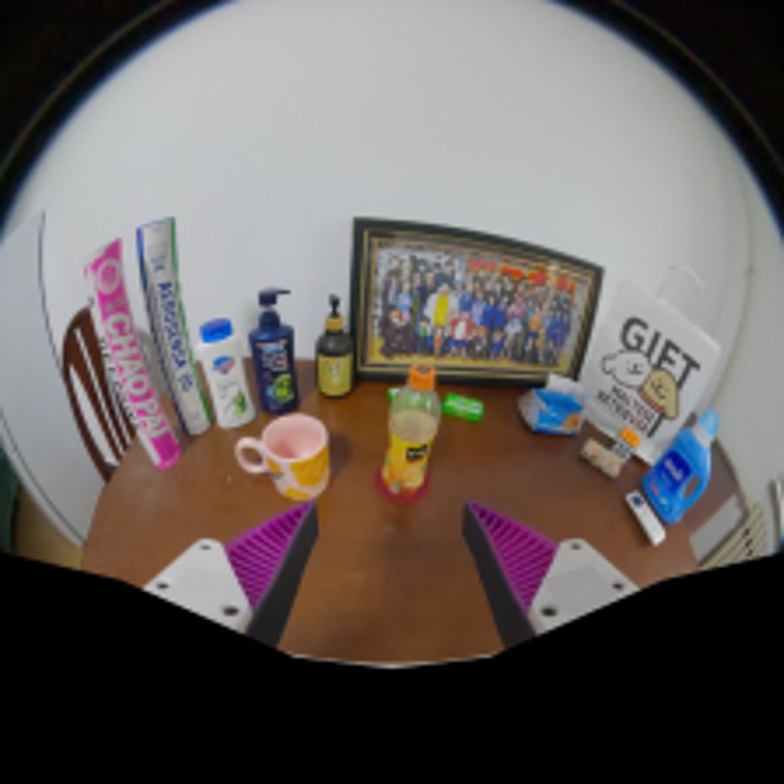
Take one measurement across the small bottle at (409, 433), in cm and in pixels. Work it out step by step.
True size: about 5.3 cm
Endpoints: (390, 430), (431, 437)
Size in the image = sqrt((431 - 390)^2 + (437 - 430)^2) = 42 px
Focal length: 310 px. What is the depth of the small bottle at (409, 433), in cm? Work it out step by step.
Distance = focal length * true size / size in the image = 310 * 5.3 / 42 = 39.1 cm
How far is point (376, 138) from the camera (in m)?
0.458
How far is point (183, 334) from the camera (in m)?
0.401
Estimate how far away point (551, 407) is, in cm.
59.0
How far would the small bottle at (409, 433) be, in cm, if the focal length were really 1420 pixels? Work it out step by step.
Distance = focal length * true size / size in the image = 1420 * 5.3 / 42 = 179.2 cm
